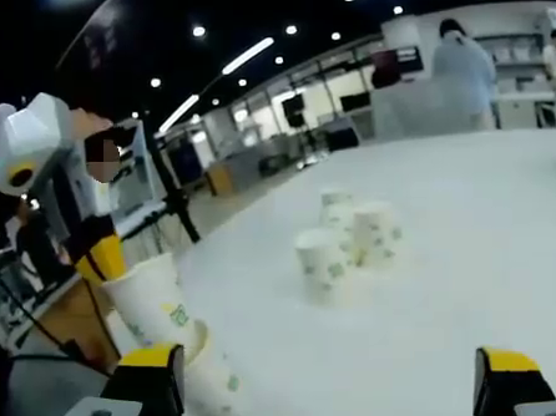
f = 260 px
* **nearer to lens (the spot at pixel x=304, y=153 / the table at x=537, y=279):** table at x=537, y=279
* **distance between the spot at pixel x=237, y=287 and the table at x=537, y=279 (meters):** 0.4
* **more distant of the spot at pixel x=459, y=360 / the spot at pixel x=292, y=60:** spot at pixel x=292, y=60
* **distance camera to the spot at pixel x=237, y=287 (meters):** 0.4
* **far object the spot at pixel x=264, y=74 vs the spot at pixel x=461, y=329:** spot at pixel x=264, y=74
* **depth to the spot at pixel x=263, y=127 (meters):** 5.6
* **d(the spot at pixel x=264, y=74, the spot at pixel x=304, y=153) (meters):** 2.1
